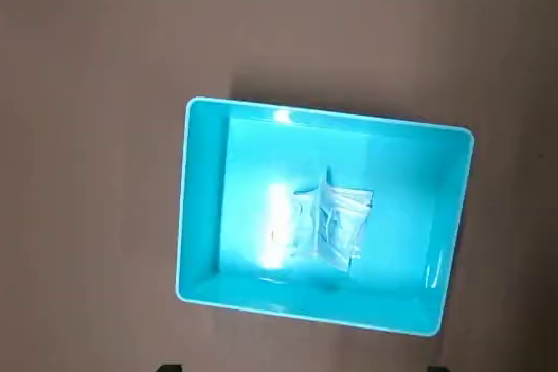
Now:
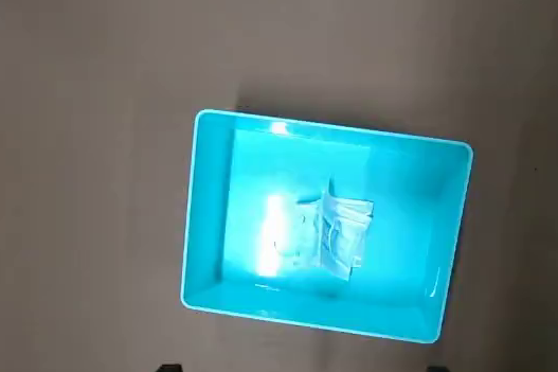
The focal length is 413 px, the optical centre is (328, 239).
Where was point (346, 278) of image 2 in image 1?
[345, 269]
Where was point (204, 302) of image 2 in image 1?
[201, 295]
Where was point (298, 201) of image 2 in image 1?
[295, 191]
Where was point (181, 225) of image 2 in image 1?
[176, 216]
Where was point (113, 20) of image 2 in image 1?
[102, 6]
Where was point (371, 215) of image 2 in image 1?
[369, 205]
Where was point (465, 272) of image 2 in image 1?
[467, 263]
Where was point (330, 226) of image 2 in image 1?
[328, 216]
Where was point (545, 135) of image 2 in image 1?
[550, 120]
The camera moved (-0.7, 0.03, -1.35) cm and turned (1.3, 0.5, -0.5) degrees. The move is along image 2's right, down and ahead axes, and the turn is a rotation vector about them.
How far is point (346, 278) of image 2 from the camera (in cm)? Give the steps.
Match in image 1: (345, 269)
Lens distortion: small
With the camera's turn undone = (345, 269) rotated by (-1.3, -0.5, 0.5) degrees = (341, 279)
Disparity in x = 341 - 346 = -5 px, too small to triangulate
Depth by eye ≈ 59.3 cm
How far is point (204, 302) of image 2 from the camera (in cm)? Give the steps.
Match in image 1: (201, 295)
Lens distortion: small
With the camera's turn undone = (201, 295) rotated by (-1.3, -0.5, 0.5) degrees = (196, 304)
Disparity in x = 196 - 204 = -8 px, too small to triangulate
Depth by eye ≈ 52.7 cm
